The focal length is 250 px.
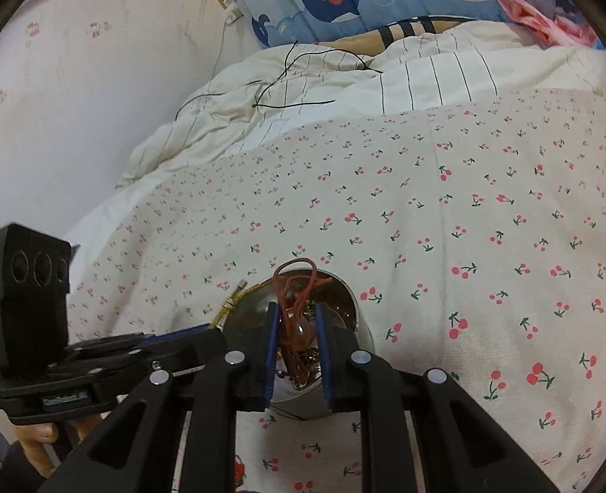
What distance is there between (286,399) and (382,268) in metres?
0.125

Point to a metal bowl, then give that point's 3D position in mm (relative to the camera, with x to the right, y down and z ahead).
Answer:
(349, 303), at (28, 34, 145)

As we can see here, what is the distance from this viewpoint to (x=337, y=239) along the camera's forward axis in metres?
0.233

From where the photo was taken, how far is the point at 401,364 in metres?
0.134

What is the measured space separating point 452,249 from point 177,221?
0.474 metres

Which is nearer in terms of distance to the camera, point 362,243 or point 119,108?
point 362,243

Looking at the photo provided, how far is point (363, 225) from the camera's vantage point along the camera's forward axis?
0.750ft

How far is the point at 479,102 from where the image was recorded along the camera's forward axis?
9.60 inches

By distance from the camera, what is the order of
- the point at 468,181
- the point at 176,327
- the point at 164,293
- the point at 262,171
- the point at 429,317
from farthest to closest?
1. the point at 262,171
2. the point at 164,293
3. the point at 176,327
4. the point at 468,181
5. the point at 429,317

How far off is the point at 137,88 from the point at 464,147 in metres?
0.966

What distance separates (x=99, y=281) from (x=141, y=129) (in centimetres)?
58.5

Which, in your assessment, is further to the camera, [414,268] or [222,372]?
[414,268]

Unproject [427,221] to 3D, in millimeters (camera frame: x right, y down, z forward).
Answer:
(104, -21, 186)

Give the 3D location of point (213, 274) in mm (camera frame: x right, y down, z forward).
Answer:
(-105, 33, 276)

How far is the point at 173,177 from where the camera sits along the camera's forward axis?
54.5cm

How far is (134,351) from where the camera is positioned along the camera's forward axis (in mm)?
91

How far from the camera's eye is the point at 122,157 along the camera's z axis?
61.1 centimetres

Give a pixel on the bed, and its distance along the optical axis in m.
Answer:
(457, 222), 0.171 m

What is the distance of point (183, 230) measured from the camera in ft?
1.285

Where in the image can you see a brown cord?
(297, 274)
